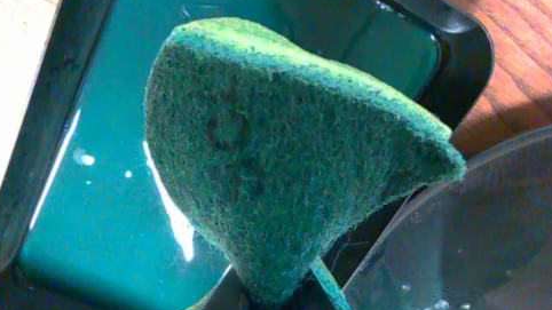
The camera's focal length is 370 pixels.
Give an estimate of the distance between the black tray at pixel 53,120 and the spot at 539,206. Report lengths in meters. 0.300m.
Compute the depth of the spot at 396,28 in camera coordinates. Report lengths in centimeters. 20.1cm.
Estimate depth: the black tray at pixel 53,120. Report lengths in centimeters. 19.0cm.
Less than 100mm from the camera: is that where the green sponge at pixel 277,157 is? Yes.
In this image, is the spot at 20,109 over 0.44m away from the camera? No.
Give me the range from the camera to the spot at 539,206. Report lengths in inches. 9.7in.
